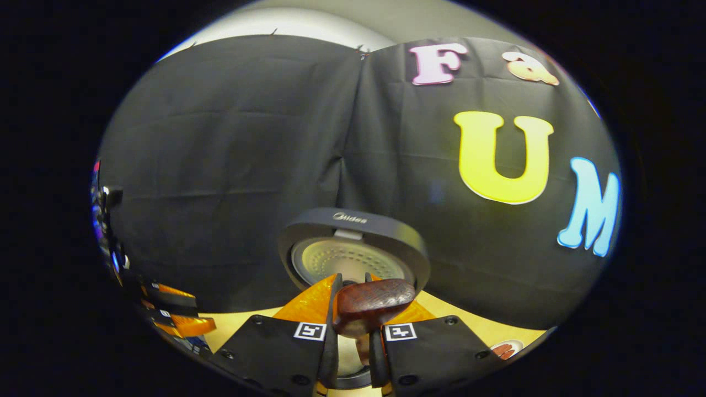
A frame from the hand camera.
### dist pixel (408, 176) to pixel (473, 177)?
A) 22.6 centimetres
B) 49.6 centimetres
A)

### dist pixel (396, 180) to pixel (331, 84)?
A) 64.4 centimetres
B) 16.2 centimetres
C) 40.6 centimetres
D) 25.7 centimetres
A)

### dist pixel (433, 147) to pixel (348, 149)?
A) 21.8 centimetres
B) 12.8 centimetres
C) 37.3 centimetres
C)

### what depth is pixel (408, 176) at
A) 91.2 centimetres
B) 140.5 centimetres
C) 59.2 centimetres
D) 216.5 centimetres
C)

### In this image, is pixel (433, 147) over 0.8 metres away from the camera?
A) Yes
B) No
B)

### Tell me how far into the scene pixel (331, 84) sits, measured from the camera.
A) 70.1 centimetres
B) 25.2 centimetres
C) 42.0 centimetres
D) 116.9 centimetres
A)

